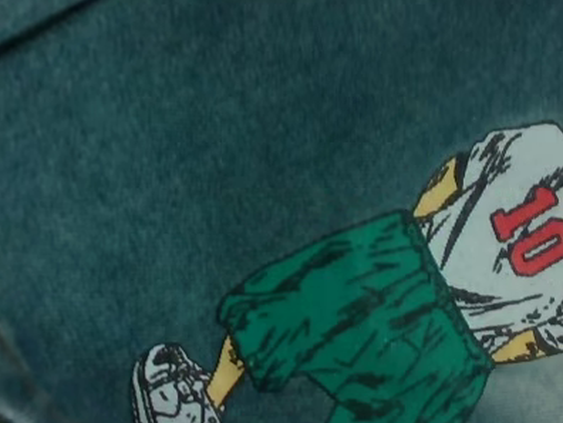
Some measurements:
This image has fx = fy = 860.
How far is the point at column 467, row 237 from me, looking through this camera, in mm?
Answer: 227 millimeters.
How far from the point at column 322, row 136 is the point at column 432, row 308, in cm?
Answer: 5.1 centimeters.
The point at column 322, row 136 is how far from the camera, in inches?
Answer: 8.4 inches.
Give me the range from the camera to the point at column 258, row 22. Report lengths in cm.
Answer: 21.3 centimeters.
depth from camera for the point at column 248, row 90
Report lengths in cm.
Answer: 21.0 centimeters.
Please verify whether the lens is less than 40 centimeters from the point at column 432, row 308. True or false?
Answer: True.
